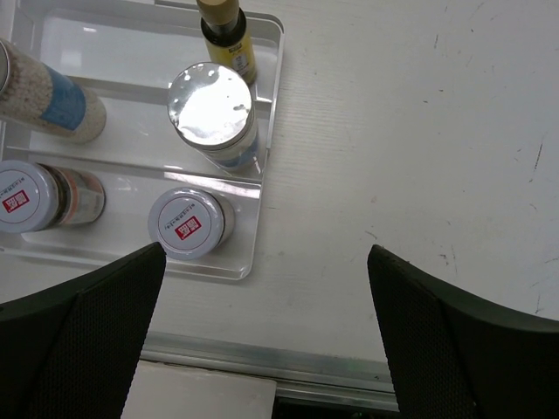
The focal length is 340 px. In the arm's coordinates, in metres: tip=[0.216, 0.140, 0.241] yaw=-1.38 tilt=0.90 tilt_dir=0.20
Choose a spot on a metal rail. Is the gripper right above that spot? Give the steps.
Metal rail: pixel (288, 361)
Going straight down, the gripper lands at: (276, 232)
Offset right in the picture ≈ 0.014 m
Offset up in the picture ≈ -0.146 m
Picture right, in the arm's axes = (cos(yaw), sin(yaw)) = (cos(-1.38), sin(-1.38)) = (0.190, -0.982)
Picture up, in the arm's axes = (-sin(yaw), cos(yaw)) = (0.982, 0.190)
Move = offset right × picture right + offset up × picture up = 0.014 × (0.190, -0.982) + (-0.146) × (0.982, 0.190) = (-0.141, -0.041) m
Goal = tip + move = (0.216, 0.140) + (-0.141, -0.041) = (0.075, 0.099) m
Distance to move = √((-0.141)² + (-0.041)²) = 0.147 m
Lined up (within 0.02 m)? 0.147 ≥ 0.02, so no
